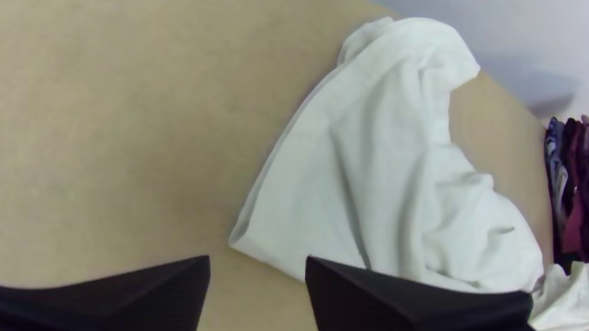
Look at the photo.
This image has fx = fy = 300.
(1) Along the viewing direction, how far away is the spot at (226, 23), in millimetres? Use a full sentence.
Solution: The spot at (226, 23) appears at a camera distance of 180 millimetres.
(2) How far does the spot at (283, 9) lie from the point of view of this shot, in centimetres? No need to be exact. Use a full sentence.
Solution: The spot at (283, 9) sits 20 centimetres from the camera.
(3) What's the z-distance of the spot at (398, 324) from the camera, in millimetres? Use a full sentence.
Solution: The spot at (398, 324) has a depth from the camera of 49 millimetres.
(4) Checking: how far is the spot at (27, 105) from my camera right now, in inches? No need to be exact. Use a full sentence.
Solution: The estimated depth of the spot at (27, 105) from the camera is 5 inches.
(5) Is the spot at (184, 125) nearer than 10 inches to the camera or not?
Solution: yep
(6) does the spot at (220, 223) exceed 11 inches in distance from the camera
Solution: nope
